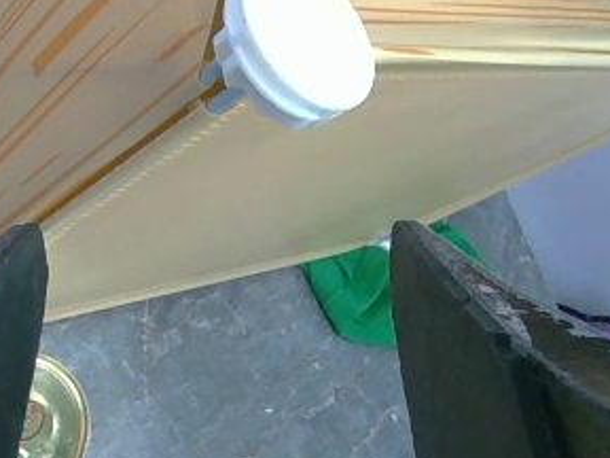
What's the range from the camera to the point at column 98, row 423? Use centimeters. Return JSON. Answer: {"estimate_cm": 45.5}
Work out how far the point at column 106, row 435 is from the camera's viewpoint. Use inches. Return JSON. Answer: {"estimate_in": 17.9}
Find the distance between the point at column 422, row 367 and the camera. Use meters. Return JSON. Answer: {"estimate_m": 0.128}
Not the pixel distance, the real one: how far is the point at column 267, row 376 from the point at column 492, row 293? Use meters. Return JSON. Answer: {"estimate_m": 0.456}
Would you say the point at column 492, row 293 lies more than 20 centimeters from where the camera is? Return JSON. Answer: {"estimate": false}
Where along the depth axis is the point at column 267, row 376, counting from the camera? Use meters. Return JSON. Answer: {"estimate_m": 0.556}
